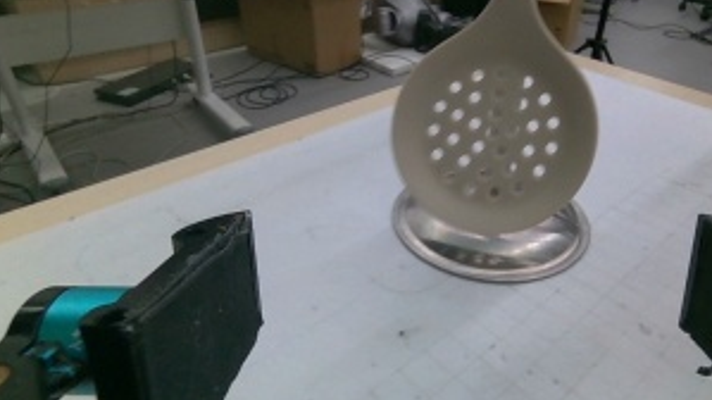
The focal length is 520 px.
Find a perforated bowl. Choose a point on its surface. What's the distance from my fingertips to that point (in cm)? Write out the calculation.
Where the fingertips would meet: at (463, 248), depth ≈ 11.4 cm
Perforated bowl: at (494, 132), depth ≈ 26.9 cm
Forward = object depth - fingertip depth = 26.9 - 11.4 = 15.5 cm
Right of the fingertips ≈ 2.9 cm
Down from the fingertips ≈ -5.0 cm
Straight-line distance = √(forward² + right² + down²) = √(15.5² + 2.9² + (-5.0)²) = 16.5 cm
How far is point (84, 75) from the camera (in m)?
2.184
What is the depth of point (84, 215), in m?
0.383
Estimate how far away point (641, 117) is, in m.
0.566
